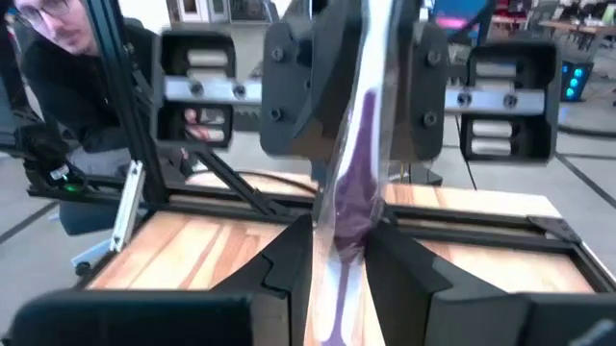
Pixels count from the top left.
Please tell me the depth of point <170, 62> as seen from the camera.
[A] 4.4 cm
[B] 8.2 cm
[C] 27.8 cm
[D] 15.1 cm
[D] 15.1 cm
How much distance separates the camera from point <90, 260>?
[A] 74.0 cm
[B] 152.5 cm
[B] 152.5 cm
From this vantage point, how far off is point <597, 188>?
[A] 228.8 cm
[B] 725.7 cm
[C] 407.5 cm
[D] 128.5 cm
[A] 228.8 cm
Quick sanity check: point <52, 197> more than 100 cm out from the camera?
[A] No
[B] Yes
[A] No
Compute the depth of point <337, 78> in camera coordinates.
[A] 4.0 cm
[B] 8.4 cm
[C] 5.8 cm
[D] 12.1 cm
[B] 8.4 cm
